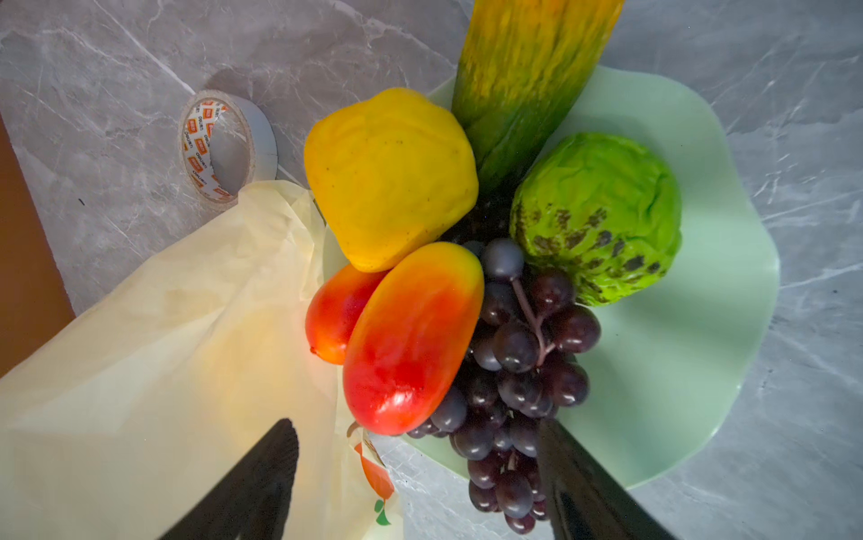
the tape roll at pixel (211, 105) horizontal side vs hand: left
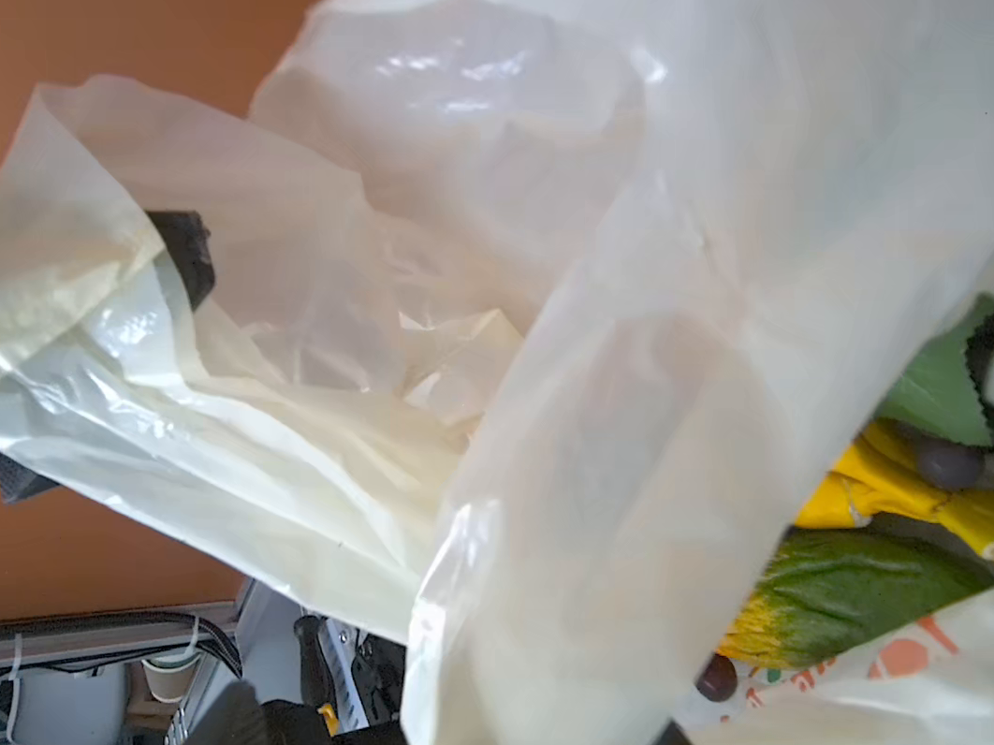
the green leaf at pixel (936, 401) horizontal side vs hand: right
